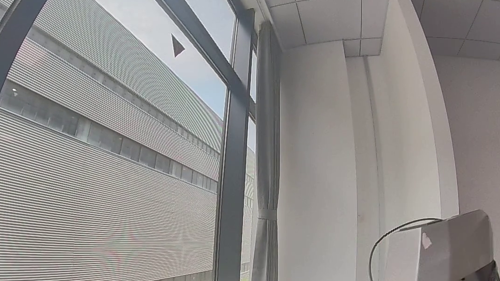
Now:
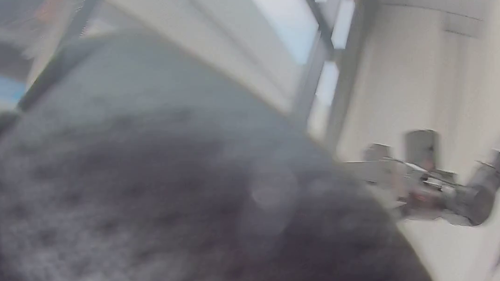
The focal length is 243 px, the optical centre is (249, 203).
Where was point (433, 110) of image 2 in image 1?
[354, 134]
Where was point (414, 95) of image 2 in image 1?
[334, 126]
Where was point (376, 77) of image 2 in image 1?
[294, 118]
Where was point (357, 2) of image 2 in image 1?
[260, 53]
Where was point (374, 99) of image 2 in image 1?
[298, 140]
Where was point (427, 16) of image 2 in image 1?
[327, 47]
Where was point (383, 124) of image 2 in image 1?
[311, 160]
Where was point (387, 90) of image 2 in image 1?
[308, 128]
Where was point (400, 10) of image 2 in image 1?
[302, 48]
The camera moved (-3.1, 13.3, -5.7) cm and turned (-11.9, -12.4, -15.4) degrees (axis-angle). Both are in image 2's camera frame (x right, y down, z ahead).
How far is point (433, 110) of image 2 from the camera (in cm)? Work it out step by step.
In image 1: (354, 134)
Lens distortion: too large to triangulate
Depth ≈ 177.0 cm
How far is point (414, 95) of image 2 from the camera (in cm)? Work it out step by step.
In image 1: (334, 126)
Lens distortion: too large to triangulate
Depth ≈ 184.1 cm
